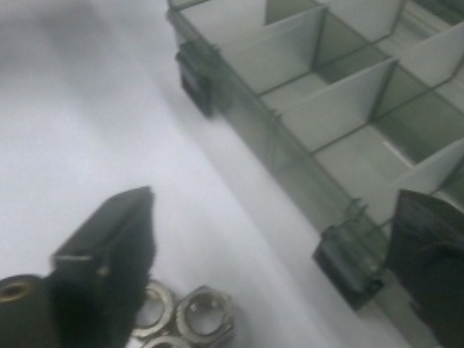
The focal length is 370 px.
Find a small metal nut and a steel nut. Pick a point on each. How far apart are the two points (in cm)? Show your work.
Small metal nut: pixel (207, 336), depth: about 13.5 cm
Steel nut: pixel (166, 347), depth: about 13.2 cm
Difference in the image plane: about 1.5 cm
Depth difference = 13.5 - 13.2 = 0.3 cm
Distance = sqrt(difference in the image plane^2 + depth difference^2) = sqrt(1.5^2 + 0.3^2) = 1.5 cm
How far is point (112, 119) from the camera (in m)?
0.204
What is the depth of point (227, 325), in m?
0.135
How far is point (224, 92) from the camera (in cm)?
17.3
